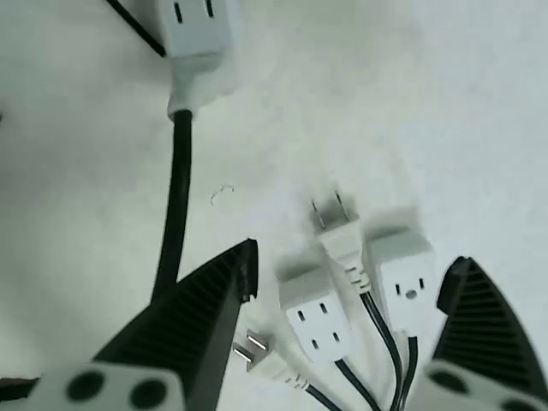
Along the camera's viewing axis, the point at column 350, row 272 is 20 centimetres out.
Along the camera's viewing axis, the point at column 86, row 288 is 21 centimetres out.
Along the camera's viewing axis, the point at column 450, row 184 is 19 centimetres out.
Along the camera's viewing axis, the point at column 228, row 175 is 19 centimetres out.
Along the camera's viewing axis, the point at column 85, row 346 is 22 centimetres out.
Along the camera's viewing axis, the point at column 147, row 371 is 8 centimetres out.
